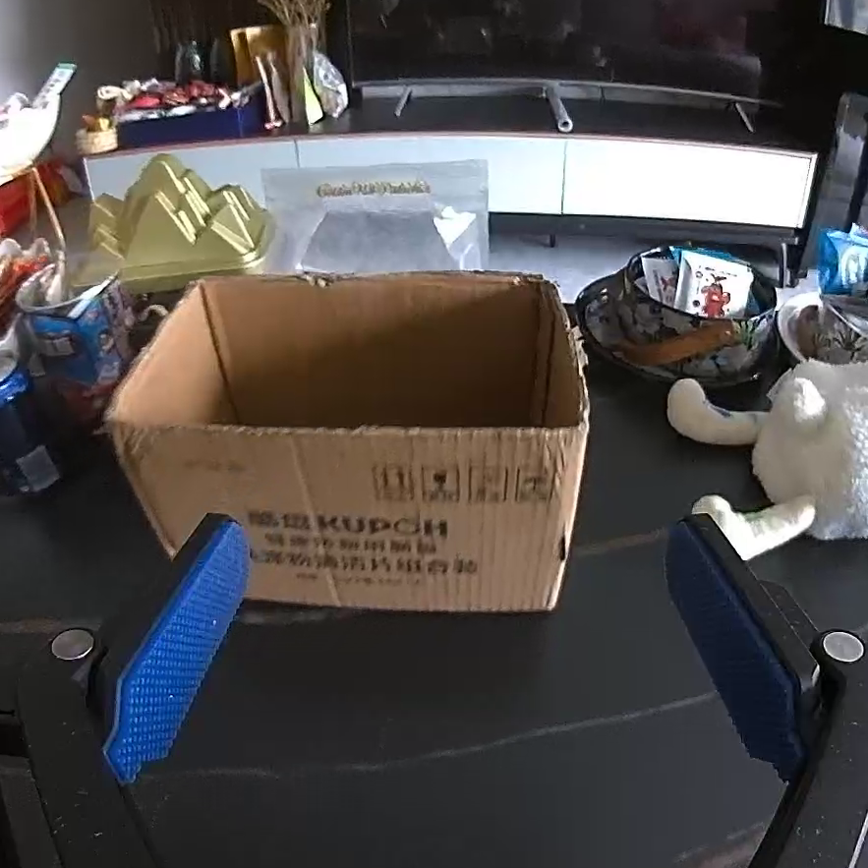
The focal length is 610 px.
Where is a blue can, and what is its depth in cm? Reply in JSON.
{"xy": [7, 420], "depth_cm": 36.3}
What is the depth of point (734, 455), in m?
0.45
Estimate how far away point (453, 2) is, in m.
1.43
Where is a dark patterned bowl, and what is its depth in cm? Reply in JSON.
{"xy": [607, 321], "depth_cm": 57.3}
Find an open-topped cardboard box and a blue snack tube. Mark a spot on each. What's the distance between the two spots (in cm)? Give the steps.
Open-topped cardboard box: at (351, 459), depth ≈ 26.1 cm
Blue snack tube: at (81, 351), depth ≈ 41.3 cm
Offset across the image ≈ 25.5 cm
Depth offset = 41.3 - 26.1 = 15.2 cm
Total distance = √(offset across the image² + depth offset²) = √(25.5² + 15.2²) = 29.7 cm
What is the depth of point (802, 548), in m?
0.37
